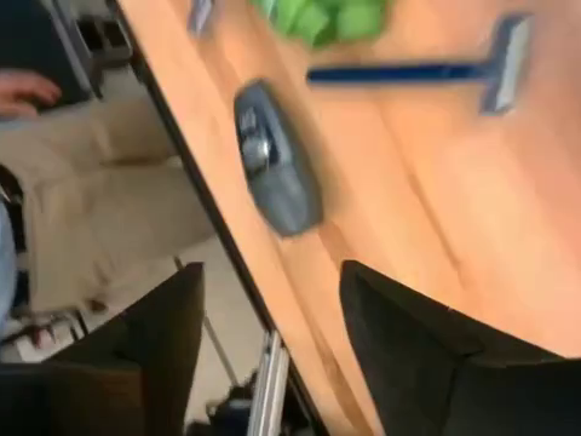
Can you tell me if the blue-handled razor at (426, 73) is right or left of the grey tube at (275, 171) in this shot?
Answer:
Right.
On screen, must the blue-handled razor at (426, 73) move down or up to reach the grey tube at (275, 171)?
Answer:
Down.
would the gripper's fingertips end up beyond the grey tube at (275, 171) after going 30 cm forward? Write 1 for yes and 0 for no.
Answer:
1
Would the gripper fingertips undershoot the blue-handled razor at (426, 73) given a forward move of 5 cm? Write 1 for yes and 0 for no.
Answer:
1
